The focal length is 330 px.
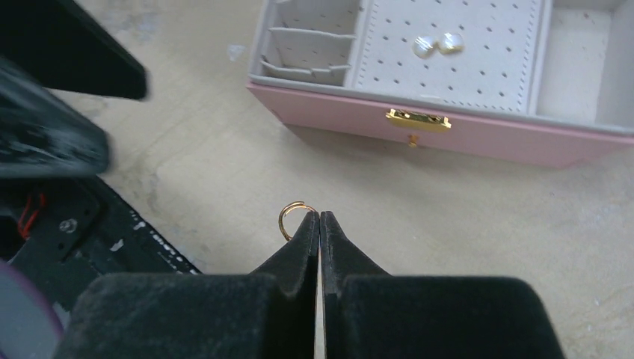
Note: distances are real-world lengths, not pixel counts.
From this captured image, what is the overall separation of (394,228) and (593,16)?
19.5cm

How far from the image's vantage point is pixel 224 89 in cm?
30.7

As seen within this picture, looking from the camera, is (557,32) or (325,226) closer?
(325,226)

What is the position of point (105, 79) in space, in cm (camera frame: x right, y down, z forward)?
(-8.8, -4.3, 13.0)

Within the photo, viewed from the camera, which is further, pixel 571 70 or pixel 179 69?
pixel 179 69

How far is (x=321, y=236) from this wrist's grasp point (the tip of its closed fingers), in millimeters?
39

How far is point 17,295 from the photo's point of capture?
0.312 metres

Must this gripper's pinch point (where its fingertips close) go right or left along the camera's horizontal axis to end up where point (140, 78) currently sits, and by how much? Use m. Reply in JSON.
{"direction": "left", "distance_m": 0.073}

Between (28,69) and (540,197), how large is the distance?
0.306 m

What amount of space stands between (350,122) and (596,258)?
8.00 inches

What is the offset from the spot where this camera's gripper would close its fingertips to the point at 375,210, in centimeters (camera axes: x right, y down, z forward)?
(4.4, 0.6, 11.6)

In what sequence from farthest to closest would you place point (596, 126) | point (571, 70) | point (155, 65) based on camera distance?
1. point (155, 65)
2. point (571, 70)
3. point (596, 126)

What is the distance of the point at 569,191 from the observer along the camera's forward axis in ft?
0.787

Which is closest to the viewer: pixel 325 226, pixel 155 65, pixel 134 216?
pixel 325 226

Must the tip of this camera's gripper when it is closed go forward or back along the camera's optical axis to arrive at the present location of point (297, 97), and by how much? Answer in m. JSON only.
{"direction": "forward", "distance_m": 0.064}

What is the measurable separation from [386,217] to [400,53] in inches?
4.90

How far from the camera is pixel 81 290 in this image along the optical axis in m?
0.298

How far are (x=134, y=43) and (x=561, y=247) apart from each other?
431 mm

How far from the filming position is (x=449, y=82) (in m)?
0.193

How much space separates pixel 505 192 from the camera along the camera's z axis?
0.815 ft

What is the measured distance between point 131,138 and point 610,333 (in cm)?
42.9

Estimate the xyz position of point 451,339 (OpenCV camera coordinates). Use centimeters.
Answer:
(1.2, 1.4, 3.0)

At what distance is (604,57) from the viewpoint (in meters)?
0.208

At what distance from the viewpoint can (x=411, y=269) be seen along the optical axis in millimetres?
254

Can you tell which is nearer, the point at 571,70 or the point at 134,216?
the point at 571,70

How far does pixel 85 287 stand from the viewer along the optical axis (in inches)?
11.73

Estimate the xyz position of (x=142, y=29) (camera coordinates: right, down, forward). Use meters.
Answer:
(-0.189, -0.162, 0.336)
